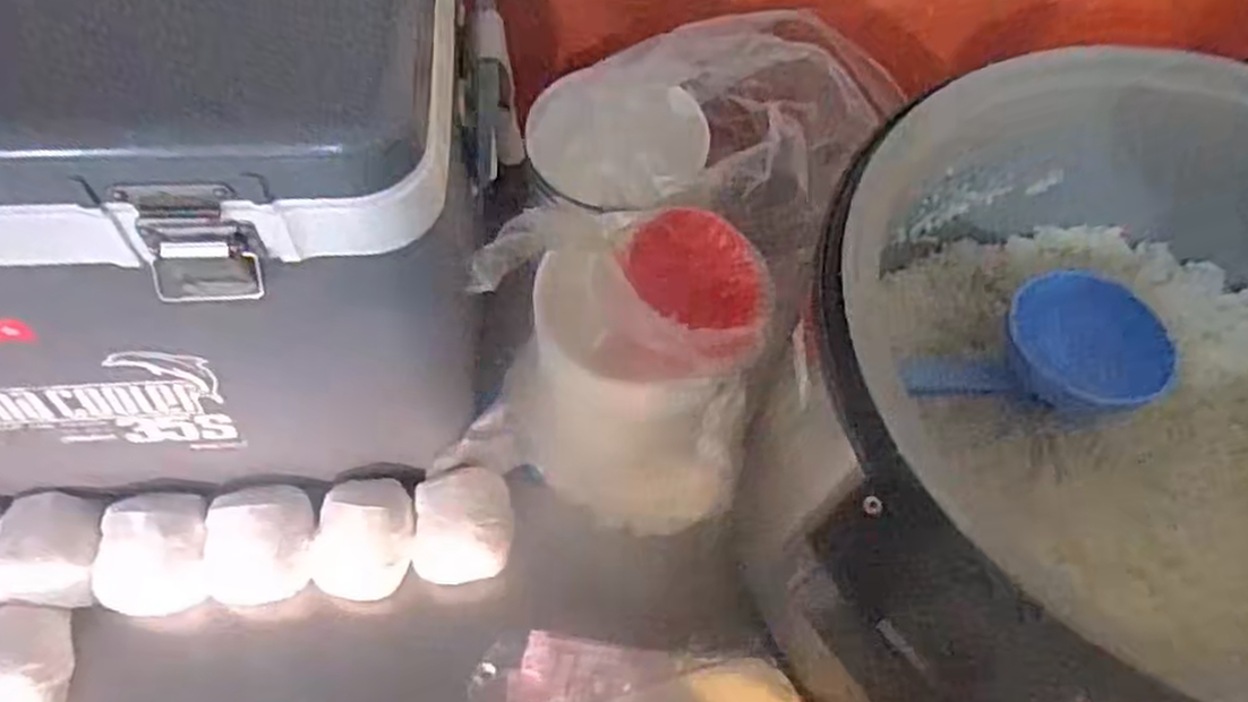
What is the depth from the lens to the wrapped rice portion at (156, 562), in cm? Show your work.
Edges: (149, 493), (149, 616)
Physical size across the view ~ 8.6 cm
Size in pixels = 616 - 493 = 123 px
Focal length ~ 870 px
Depth = focal length * physical size / size in pixels = 870 * 8.6 / 123 = 60.8 cm
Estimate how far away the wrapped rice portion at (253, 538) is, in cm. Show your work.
Edges: (261, 486), (261, 605)
Physical size across the view ~ 8.5 cm
Size in pixels = 605 - 486 = 119 px
Depth = focal length * physical size / size in pixels = 870 * 8.5 / 119 = 62.1 cm
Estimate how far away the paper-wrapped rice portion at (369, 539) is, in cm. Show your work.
Edges: (363, 479), (363, 602)
Physical size across the view ~ 8.7 cm
Size in pixels = 602 - 479 = 123 px
Depth = focal length * physical size / size in pixels = 870 * 8.7 / 123 = 61.5 cm
